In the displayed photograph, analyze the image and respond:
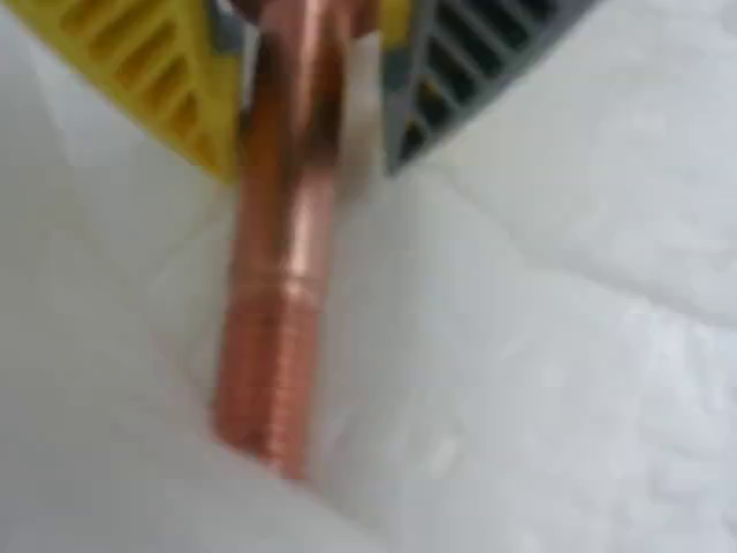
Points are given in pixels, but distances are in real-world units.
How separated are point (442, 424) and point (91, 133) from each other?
0.113 meters

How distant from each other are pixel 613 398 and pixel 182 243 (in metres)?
0.120

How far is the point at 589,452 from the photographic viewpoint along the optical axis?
0.470 ft

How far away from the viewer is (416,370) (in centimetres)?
14.0

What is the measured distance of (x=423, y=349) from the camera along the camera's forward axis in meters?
0.139

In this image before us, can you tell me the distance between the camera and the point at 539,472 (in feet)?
0.472

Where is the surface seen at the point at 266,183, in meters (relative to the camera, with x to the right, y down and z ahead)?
(-0.020, -0.018, 0.102)

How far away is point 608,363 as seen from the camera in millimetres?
139

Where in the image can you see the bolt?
(282, 265)

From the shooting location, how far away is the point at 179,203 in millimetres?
128

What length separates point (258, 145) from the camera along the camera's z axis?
0.102 m

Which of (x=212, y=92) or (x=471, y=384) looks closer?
(x=212, y=92)

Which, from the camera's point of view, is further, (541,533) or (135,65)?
(541,533)

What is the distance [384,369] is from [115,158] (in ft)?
0.278

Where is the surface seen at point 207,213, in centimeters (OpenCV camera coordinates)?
(-3.9, -1.5, 12.8)

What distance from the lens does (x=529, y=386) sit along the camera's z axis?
0.140m
